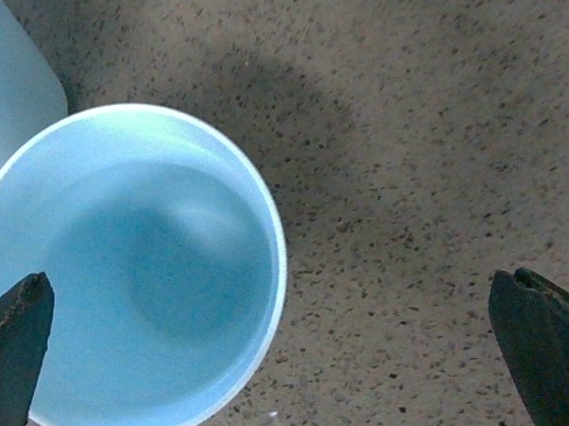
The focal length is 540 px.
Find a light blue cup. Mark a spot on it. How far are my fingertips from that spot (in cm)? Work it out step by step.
Where the fingertips would meet: pixel (254, 284), depth: about 10.0 cm
Light blue cup: pixel (149, 221), depth: about 20.8 cm
Ahead = object depth - fingertip depth = 20.8 - 10.0 = 10.8 cm
Right of the fingertips: about -3.2 cm
Down from the fingertips: about 0.0 cm
Straight-line distance = sqrt(ahead^2 + right^2 + down^2) = sqrt(10.8^2 + (-3.2)^2 + 0.0^2) = 11.3 cm
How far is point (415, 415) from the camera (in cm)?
18.4
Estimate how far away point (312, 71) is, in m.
0.219
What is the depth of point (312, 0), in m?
0.226
